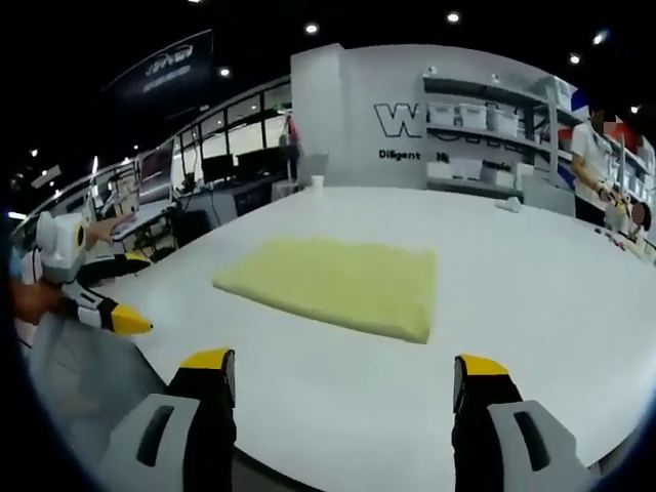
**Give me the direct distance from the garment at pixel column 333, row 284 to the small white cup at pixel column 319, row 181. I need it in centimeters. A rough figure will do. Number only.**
86

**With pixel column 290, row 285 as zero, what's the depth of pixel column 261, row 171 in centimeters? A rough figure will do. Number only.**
237

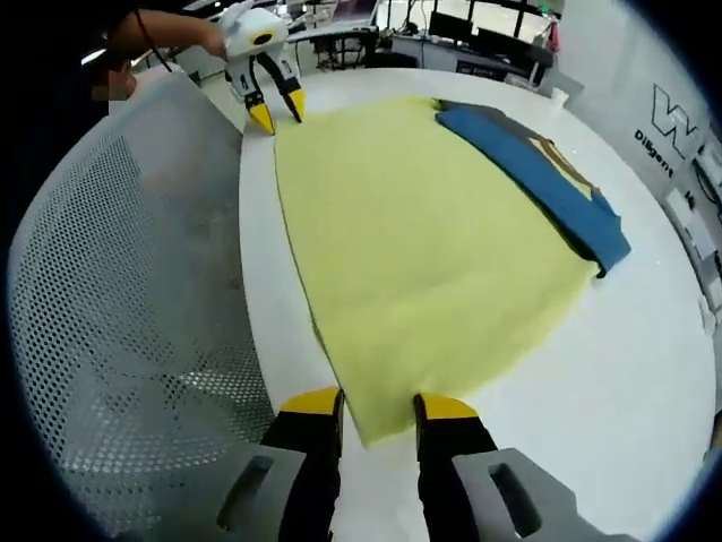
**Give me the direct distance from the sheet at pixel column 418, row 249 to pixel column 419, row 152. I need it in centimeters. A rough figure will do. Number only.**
13

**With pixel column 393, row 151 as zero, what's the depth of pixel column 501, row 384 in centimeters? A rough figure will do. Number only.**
-11

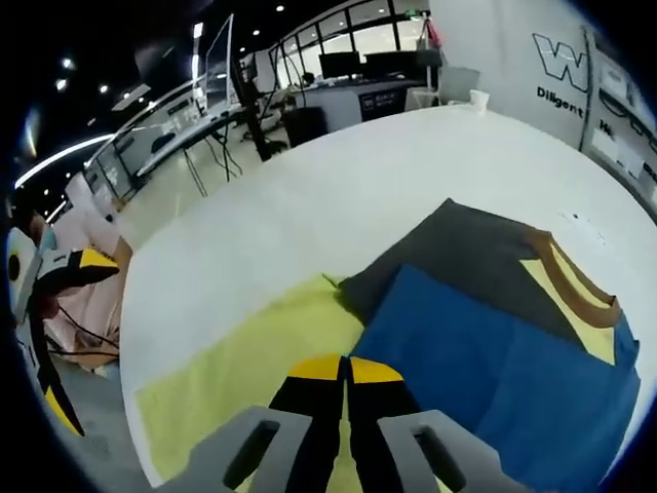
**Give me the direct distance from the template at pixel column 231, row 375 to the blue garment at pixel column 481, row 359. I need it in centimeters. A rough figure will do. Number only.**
17

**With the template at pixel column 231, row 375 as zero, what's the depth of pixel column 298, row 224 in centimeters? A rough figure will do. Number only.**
10

